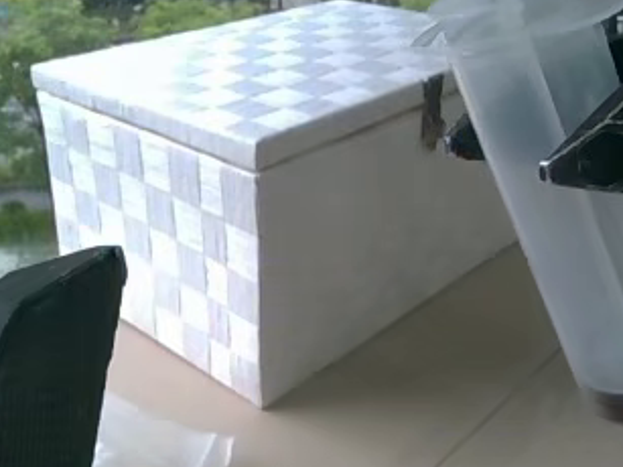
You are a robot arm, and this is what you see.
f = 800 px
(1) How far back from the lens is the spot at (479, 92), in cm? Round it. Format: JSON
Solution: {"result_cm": 19}
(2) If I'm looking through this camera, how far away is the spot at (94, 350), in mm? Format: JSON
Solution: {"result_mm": 89}
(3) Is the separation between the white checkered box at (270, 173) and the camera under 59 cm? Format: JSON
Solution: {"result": true}
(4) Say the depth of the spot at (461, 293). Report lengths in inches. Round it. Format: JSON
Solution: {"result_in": 23}
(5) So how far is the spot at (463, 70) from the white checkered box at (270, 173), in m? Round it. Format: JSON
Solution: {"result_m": 0.23}
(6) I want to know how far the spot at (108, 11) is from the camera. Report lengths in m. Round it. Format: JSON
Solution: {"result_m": 0.92}
